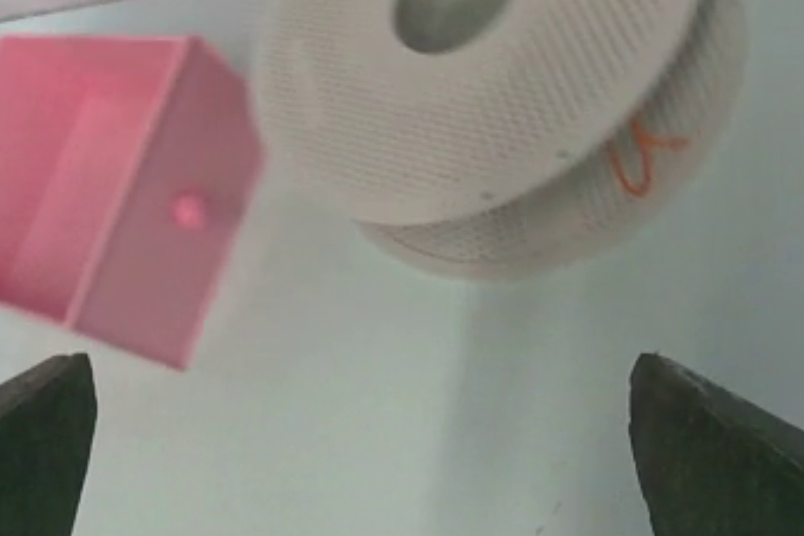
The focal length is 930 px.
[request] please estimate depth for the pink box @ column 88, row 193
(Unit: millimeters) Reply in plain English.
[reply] Looks like 547mm.
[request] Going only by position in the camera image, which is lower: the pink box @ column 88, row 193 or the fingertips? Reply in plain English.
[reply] In the camera image, the fingertips appear lower than the pink box @ column 88, row 193.
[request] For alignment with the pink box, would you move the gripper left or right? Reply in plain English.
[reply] Left, judging by the image.
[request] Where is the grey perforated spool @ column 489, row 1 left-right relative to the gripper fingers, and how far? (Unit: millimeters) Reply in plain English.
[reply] Probably 51mm to the right.
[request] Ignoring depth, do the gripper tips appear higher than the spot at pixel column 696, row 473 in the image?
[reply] Yes.
